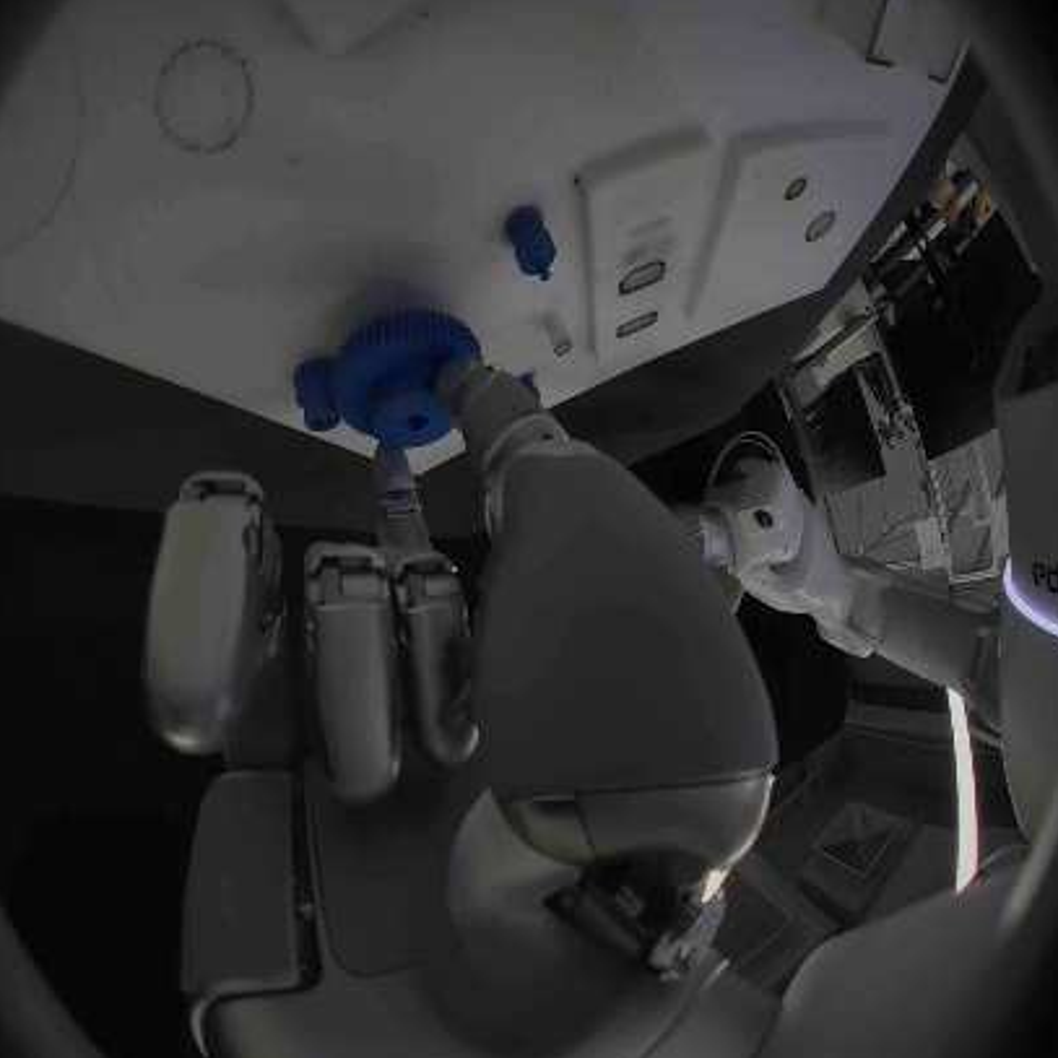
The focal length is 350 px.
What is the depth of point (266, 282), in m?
0.09
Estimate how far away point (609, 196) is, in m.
0.10
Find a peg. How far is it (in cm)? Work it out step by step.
Location: (531, 240)
Edges: (516, 211), (547, 279)
Size in the image = sqrt((547 - 516)**2 + (279 - 211)**2) = 75 px
True size ~ 2.3 cm
Depth = focal length * true size / size in the image = 350 * 2.3 / 75 = 10.7 cm
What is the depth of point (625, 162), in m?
0.09
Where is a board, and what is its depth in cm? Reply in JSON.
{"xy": [388, 123], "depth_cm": 6.7}
